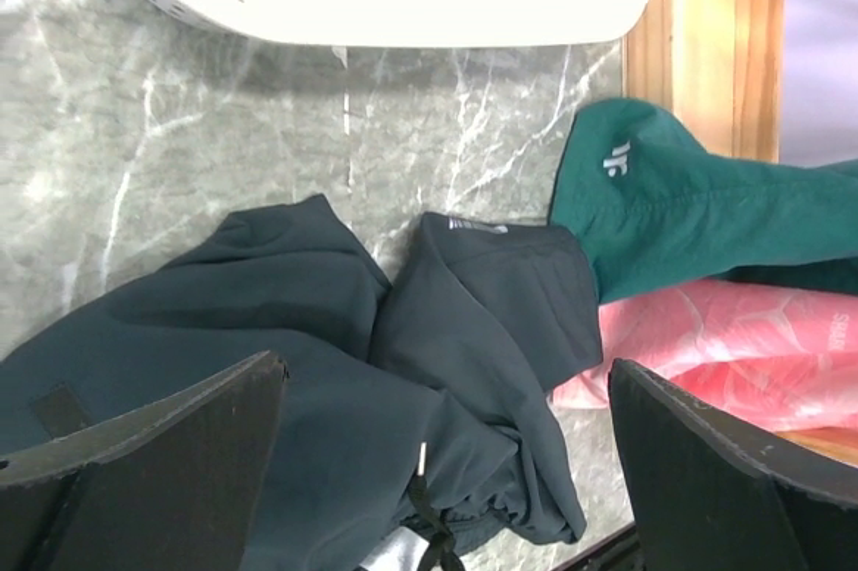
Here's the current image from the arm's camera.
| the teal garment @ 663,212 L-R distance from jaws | right: 14.0 centimeters |
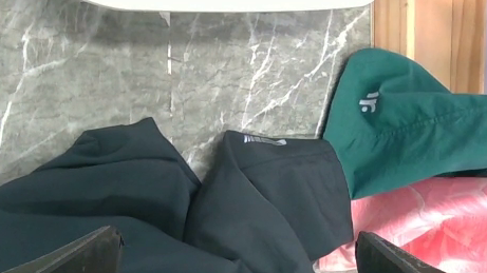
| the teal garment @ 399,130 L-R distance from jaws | right: 14.4 centimeters |
